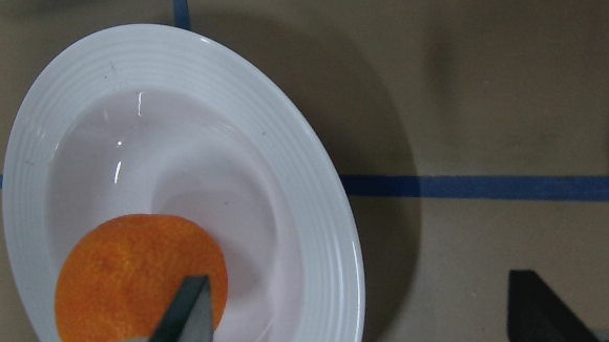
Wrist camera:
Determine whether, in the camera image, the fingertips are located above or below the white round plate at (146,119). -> The fingertips appear below the white round plate at (146,119) in the camera image.
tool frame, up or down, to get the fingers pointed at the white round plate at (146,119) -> You'd move up.
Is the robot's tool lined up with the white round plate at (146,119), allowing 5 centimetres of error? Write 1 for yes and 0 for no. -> 0
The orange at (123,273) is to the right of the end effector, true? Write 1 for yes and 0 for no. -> 0
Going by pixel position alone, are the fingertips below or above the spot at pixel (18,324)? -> In the photo, the fingertips are above the spot at pixel (18,324).
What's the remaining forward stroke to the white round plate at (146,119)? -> Still 93 millimetres.
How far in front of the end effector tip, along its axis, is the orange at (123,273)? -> 43 millimetres more.
